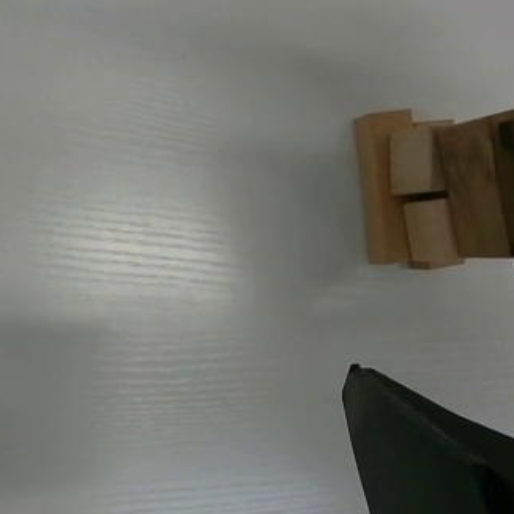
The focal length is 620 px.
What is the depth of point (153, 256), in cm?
28.0
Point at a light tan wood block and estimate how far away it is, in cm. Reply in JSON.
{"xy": [380, 207], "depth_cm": 30.4}
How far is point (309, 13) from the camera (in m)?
0.30
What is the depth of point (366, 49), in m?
0.31
